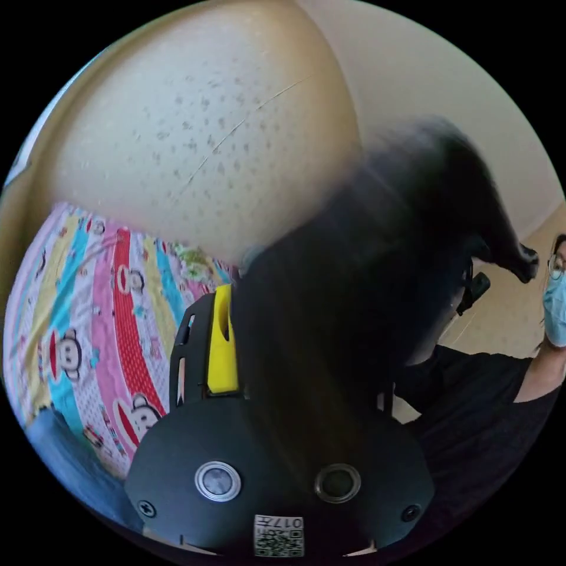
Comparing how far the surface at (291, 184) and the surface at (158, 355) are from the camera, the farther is the surface at (291, 184).
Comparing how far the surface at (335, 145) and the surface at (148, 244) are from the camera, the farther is the surface at (335, 145).
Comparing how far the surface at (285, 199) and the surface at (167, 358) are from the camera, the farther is the surface at (285, 199).
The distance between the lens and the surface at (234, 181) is 104.2 cm.
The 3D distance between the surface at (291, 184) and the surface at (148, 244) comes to 126.8 cm.
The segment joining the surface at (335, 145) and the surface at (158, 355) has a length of 200.6 cm.
